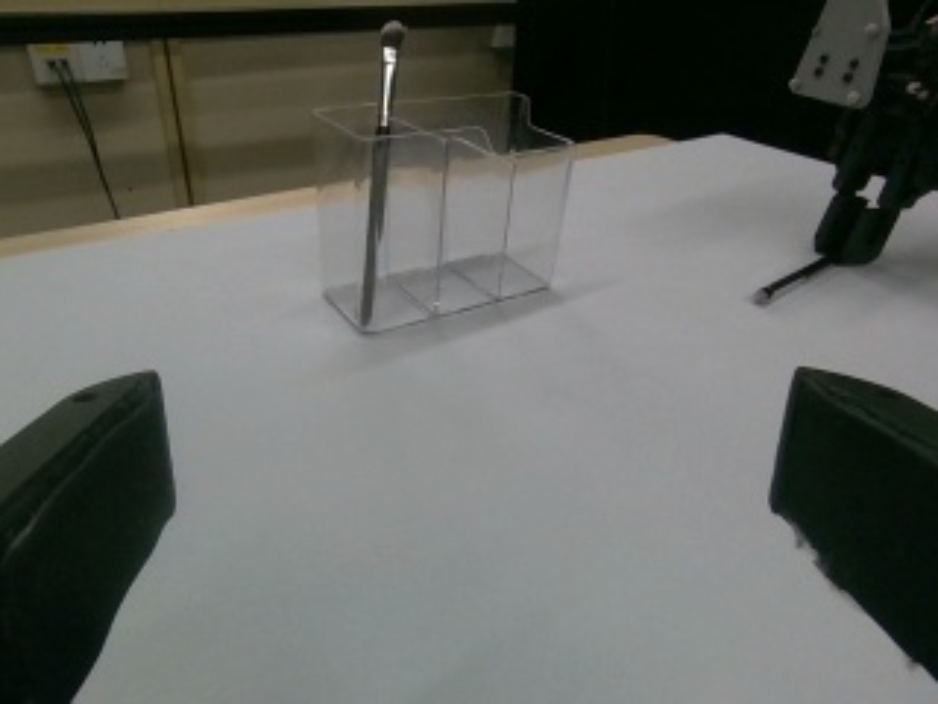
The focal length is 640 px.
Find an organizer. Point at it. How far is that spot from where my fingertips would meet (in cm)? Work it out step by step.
Where the fingertips would meet: pixel (463, 394), depth ≈ 11.4 cm
Organizer: pixel (470, 168), depth ≈ 30.5 cm
Ahead = object depth − fingertip depth = 30.5 − 11.4 = 19.1 cm
Right of the fingertips ≈ 2.0 cm
Down from the fingertips ≈ -9.5 cm
Distance = √(ahead² + right² + down²) = √(19.1² + 2.0² + (-9.5)²) = 21.4 cm
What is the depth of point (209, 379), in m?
0.29
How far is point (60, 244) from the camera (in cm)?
46.5
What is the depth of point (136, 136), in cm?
138.7
